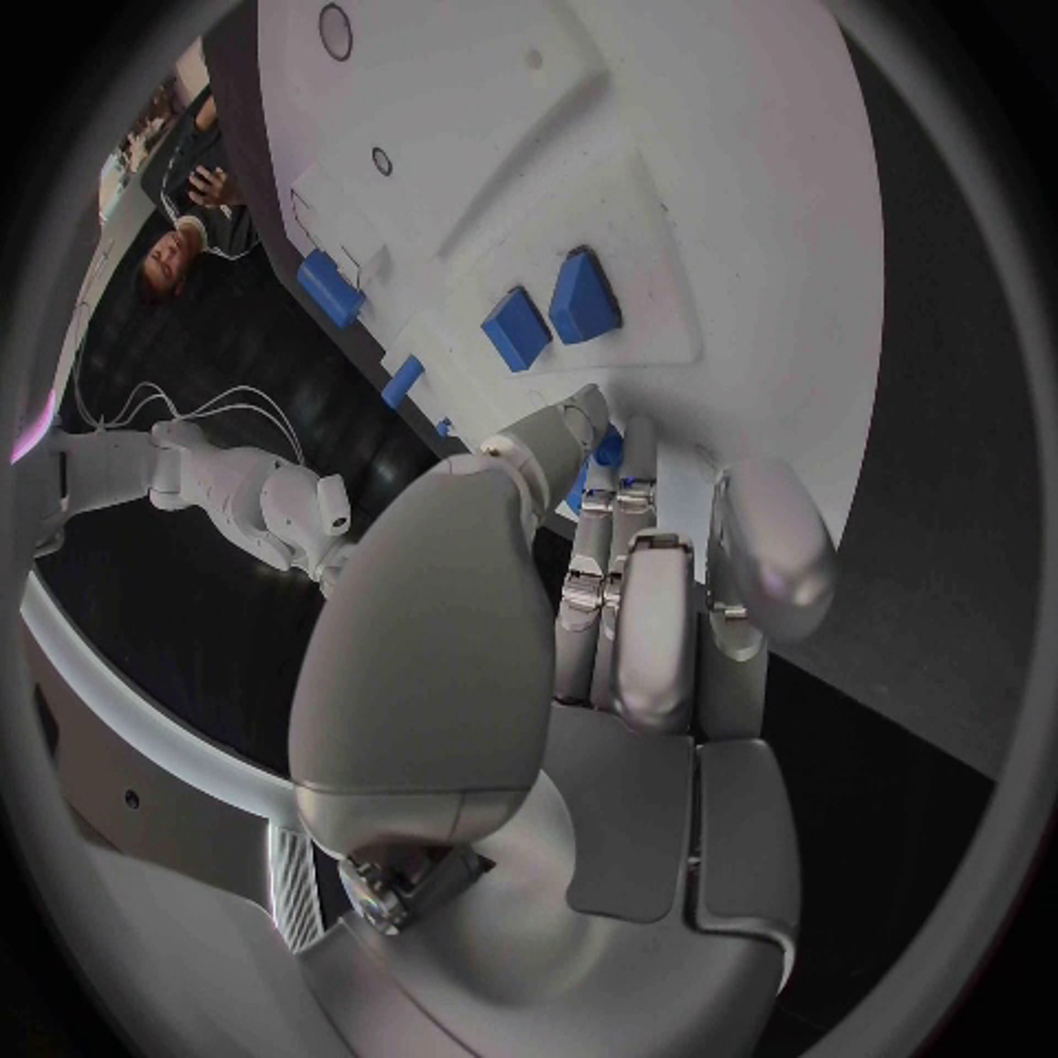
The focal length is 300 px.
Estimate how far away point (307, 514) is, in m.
0.286
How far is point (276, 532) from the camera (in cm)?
27.0
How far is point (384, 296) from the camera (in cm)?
19.2
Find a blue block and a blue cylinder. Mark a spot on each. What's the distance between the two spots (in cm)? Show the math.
Blue block: pixel (516, 329), depth ≈ 10.3 cm
Blue cylinder: pixel (408, 373), depth ≈ 21.0 cm
Difference in the image plane ≈ 9.8 cm
Depth difference = 21.0 - 10.3 = 10.7 cm
Total distance = √(difference in the image plane² + depth difference²) = √(9.8² + 10.7²) = 14.5 cm
